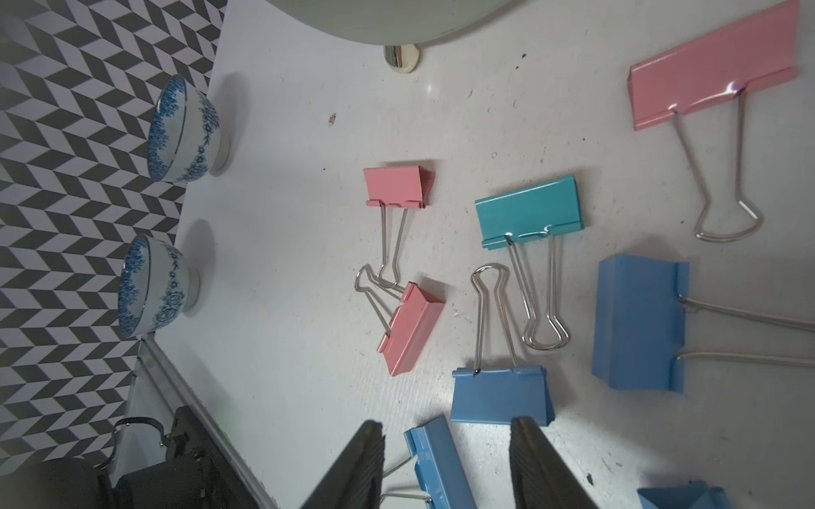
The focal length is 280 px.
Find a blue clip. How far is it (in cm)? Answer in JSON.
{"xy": [434, 467], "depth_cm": 14.9}
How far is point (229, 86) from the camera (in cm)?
37.4
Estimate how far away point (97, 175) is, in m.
0.419
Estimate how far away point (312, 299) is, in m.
0.235
